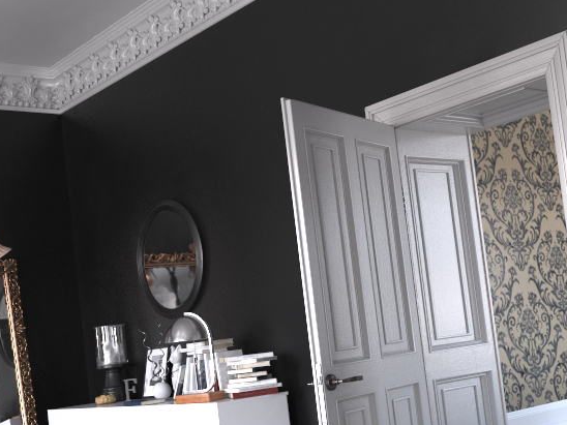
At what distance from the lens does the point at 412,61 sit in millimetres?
5230

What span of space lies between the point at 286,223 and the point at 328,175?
144cm

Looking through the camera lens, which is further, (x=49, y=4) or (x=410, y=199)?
(x=49, y=4)

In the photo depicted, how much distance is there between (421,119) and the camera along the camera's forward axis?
5225 mm

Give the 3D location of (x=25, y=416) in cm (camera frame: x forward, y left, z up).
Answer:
(763, 217, -171)

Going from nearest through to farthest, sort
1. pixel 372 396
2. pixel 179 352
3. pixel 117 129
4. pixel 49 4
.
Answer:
1. pixel 372 396
2. pixel 179 352
3. pixel 49 4
4. pixel 117 129

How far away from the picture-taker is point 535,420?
844 cm

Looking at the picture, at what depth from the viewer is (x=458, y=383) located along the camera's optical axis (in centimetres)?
541

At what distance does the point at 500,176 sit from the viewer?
28.8 feet

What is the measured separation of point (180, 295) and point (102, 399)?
106cm

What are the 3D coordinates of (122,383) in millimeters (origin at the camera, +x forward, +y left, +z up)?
(7460, 1318, -1398)

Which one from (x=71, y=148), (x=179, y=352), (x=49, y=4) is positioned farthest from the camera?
(x=71, y=148)

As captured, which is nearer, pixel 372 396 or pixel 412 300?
pixel 372 396

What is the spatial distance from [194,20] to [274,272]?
1998 millimetres

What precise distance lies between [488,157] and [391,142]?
370 cm

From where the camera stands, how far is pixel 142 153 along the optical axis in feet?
24.5

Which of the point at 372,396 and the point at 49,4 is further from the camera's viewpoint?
the point at 49,4

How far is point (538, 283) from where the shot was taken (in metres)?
8.87

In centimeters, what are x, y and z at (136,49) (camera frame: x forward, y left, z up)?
(744, 117, 129)

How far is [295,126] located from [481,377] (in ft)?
6.98

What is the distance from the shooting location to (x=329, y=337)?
14.4 ft

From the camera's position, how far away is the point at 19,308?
7888mm

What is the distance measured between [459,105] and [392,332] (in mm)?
1282
